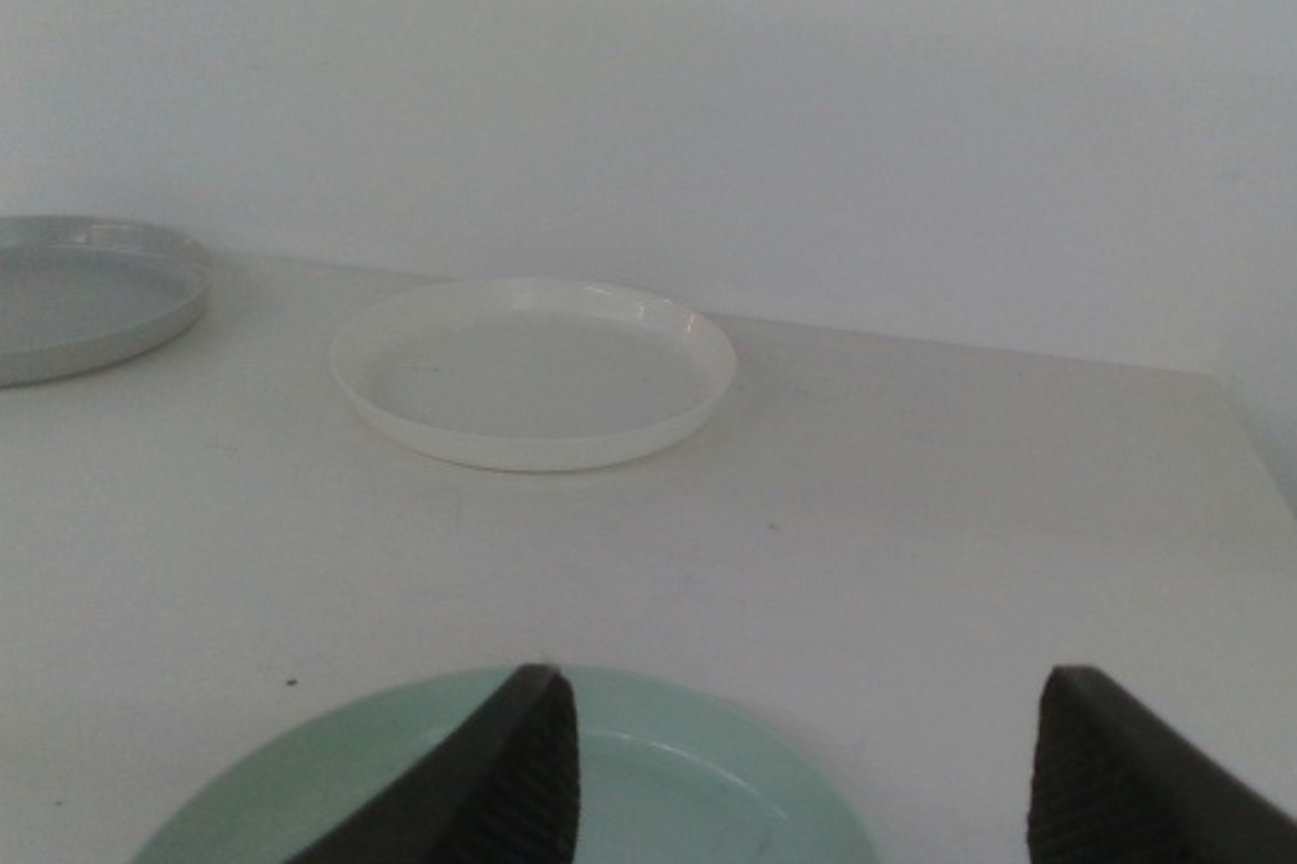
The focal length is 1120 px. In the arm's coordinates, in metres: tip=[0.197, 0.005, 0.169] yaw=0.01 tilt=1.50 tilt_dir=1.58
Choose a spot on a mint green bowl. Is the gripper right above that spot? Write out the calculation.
Mint green bowl: pixel (714, 810)
Spot straight below the gripper: below the picture
Offset right in the picture ≈ -0.010 m
Offset up in the picture ≈ 0.142 m
Picture right, in the arm's axes = (cos(yaw), sin(yaw)) = (cos(0.01), sin(0.01)) = (1.000, 0.010)
Picture up, in the arm's axes = (-sin(yaw), cos(yaw)) = (-0.010, 1.000)
Move = offset right × picture right + offset up × picture up = -0.010 × (1.000, 0.010) + 0.142 × (-0.010, 1.000) = (-0.011, 0.142) m
New position = tip + move = (0.197, 0.005) + (-0.011, 0.142) = (0.186, 0.147) m
Distance to move = √((-0.011)² + 0.142²) = 0.142 m
Lined up (within 0.02 m)? 0.142 ≥ 0.02, so no
